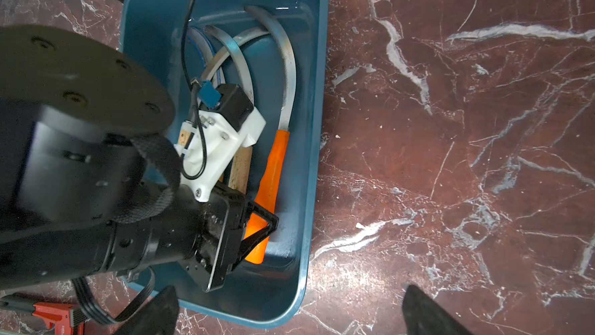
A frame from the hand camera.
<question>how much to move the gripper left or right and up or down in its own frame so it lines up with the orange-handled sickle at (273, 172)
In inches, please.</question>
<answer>Left 0.8 inches / down 1.3 inches.</answer>
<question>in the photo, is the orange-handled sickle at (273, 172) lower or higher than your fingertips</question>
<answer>Higher.</answer>
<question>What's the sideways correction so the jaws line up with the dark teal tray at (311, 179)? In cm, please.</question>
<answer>Right 1.9 centimeters.</answer>
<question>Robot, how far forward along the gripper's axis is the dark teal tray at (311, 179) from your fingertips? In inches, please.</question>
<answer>Roughly 4.6 inches.</answer>
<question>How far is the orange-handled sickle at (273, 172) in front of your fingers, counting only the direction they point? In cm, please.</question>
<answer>Roughly 17.0 centimeters.</answer>
